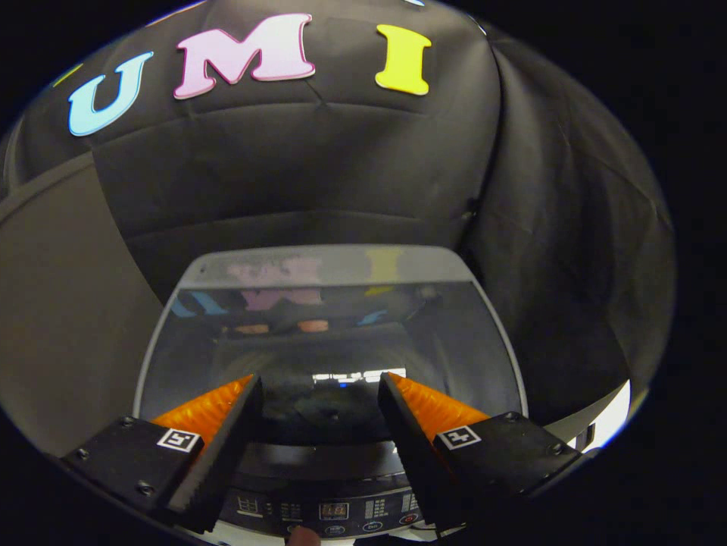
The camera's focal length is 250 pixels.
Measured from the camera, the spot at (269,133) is 472 millimeters away.
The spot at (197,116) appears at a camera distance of 374 millimeters.
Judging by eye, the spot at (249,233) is 628 millimeters from the camera.
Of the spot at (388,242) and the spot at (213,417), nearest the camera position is the spot at (213,417).
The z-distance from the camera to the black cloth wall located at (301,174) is 568 millimeters.
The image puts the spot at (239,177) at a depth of 520 millimeters.
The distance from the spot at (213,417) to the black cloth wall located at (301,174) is 614 millimeters.
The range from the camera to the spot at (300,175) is 568 millimeters.
